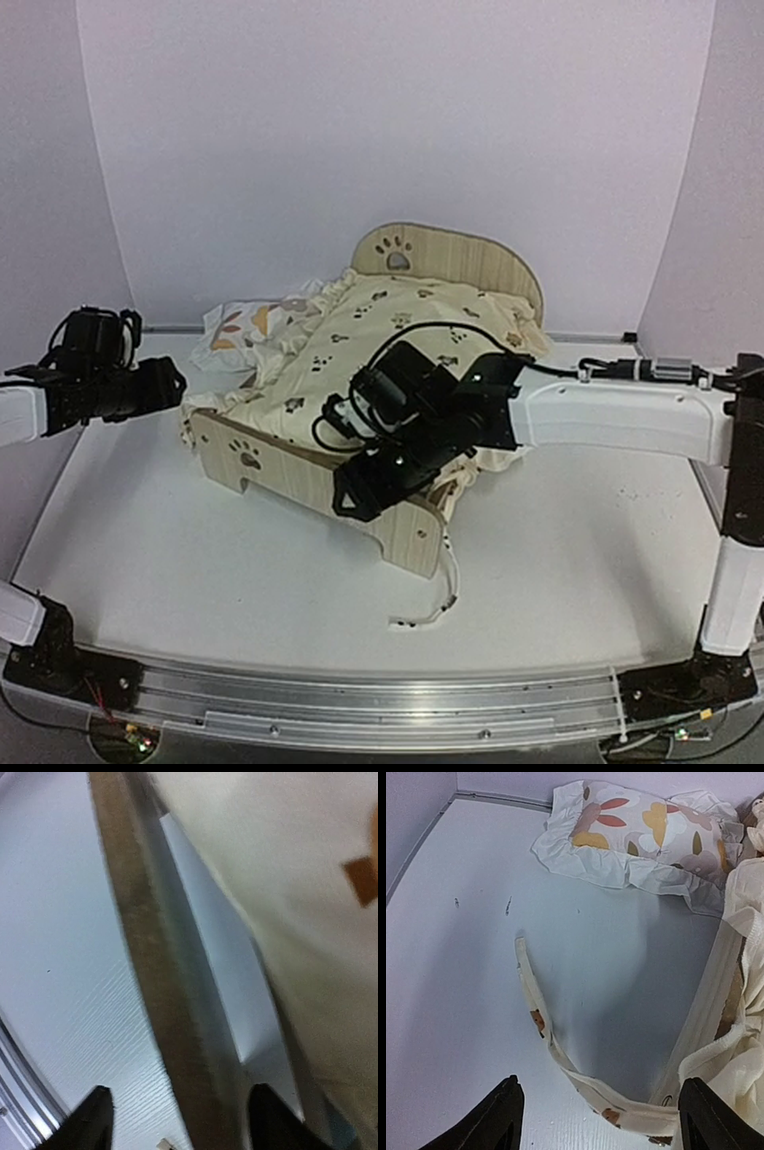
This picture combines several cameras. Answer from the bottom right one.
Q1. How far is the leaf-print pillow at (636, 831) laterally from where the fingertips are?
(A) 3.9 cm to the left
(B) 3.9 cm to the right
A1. B

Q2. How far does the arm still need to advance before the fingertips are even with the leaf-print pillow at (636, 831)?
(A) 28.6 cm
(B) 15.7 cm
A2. A

